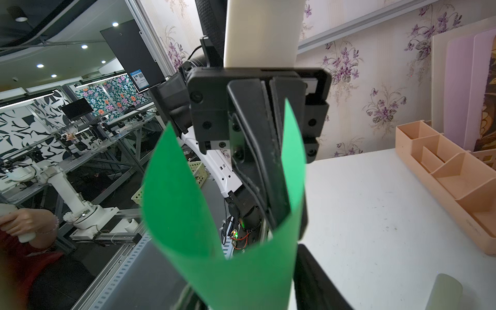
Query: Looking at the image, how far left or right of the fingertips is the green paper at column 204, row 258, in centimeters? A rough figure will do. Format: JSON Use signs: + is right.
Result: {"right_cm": -1}
